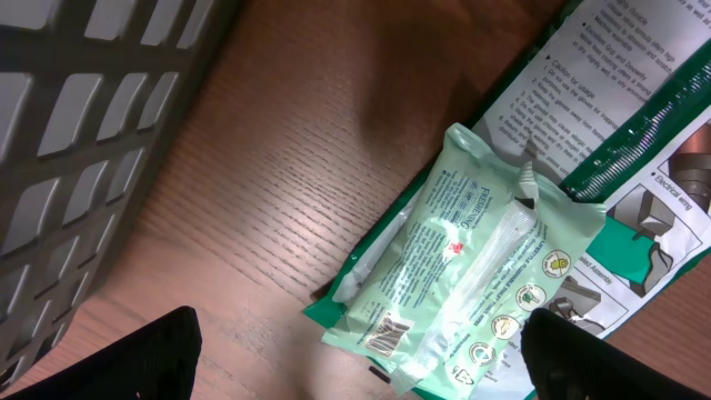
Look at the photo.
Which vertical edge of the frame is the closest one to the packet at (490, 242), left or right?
right
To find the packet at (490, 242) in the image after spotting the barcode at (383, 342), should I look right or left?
right
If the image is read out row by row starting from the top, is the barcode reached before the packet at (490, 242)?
no
